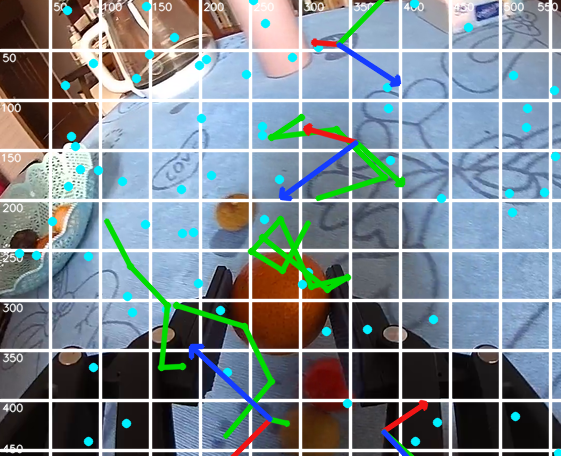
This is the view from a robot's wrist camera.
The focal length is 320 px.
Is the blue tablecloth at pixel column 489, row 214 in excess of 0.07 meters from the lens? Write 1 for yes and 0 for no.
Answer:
1
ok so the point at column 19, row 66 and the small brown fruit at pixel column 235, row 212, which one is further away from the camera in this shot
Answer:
point at column 19, row 66
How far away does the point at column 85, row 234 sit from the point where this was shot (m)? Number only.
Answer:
0.300
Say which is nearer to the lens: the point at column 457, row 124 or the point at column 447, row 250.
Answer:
point at column 447, row 250
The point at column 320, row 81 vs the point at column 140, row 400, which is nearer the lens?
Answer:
point at column 140, row 400
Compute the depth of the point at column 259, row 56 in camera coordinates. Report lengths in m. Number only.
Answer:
0.332
